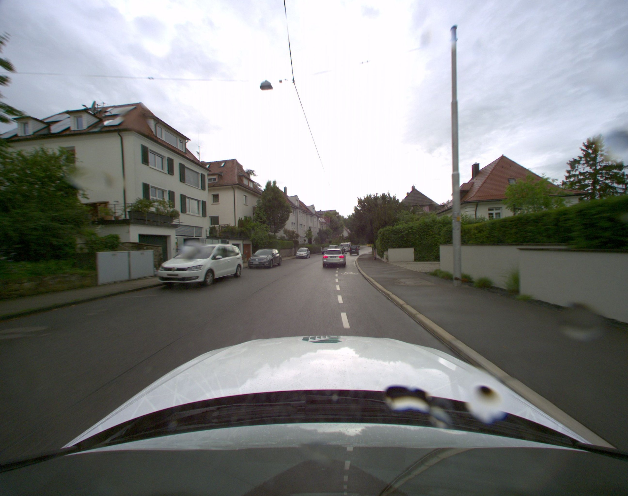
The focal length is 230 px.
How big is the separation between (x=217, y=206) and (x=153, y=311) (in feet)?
96.9

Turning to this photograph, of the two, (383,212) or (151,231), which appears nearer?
(151,231)

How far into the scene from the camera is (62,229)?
8638mm

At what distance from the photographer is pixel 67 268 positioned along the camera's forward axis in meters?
8.08

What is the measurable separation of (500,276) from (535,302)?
2.01 metres

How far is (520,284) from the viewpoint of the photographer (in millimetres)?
6167

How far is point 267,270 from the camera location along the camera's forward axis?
1556cm

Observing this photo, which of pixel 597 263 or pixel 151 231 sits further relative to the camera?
pixel 151 231

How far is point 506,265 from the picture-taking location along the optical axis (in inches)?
281

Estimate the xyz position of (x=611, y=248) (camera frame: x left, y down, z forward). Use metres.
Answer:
(-5.38, 0.03, 4.31)

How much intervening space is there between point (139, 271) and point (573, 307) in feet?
47.8

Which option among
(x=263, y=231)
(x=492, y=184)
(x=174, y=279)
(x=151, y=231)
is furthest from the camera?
(x=263, y=231)

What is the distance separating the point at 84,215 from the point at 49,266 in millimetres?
3636

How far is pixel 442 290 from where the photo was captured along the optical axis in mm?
7053

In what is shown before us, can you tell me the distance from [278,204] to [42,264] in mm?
27512

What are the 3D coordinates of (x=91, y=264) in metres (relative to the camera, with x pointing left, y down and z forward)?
(8.54, 0.68, 8.86)

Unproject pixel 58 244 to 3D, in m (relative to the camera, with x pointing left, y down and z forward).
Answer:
(9.99, -0.09, 9.02)

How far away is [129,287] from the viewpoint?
8015 mm

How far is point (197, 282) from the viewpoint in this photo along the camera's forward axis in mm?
8594

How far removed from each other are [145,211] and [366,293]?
14.6 metres

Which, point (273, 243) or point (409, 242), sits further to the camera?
point (273, 243)

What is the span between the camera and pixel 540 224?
20.9 ft

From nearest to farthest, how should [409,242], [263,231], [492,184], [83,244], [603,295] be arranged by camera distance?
[603,295] < [83,244] < [409,242] < [492,184] < [263,231]
